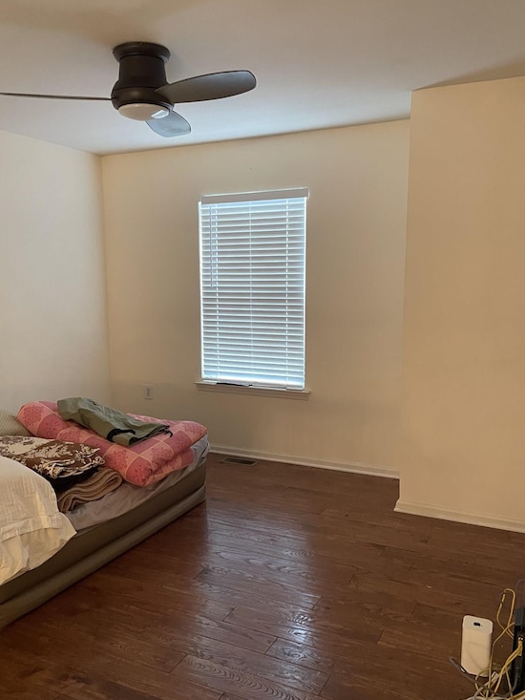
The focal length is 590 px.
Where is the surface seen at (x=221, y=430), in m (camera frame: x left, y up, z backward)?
(0.33, -0.66, -4.76)

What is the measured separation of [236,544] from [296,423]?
58.3 inches

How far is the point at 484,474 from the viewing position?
3399 millimetres

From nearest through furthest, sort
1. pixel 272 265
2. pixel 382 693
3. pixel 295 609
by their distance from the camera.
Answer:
1. pixel 382 693
2. pixel 295 609
3. pixel 272 265

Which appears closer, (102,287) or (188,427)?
(188,427)

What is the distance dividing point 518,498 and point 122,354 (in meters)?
3.32

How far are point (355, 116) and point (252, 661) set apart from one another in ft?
10.6

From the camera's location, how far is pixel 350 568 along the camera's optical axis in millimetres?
2870

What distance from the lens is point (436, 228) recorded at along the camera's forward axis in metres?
3.36

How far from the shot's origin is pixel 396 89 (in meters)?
3.29

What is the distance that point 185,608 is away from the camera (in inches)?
98.8

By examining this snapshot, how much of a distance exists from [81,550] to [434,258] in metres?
2.44

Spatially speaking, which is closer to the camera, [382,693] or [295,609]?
[382,693]

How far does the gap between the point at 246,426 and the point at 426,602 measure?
230cm

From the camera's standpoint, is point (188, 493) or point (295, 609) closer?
point (295, 609)

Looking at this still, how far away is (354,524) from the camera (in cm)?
339

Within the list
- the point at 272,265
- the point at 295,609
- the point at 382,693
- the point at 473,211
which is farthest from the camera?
the point at 272,265

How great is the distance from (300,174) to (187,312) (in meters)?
1.41

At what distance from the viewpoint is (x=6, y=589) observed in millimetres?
2294

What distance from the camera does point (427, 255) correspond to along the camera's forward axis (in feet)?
11.2

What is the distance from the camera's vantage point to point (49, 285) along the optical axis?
14.6 feet

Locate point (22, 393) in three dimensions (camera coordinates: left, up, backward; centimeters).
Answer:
(176, -32, -424)

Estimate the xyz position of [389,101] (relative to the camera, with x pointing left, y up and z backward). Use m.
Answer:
(-0.75, 1.46, -3.52)
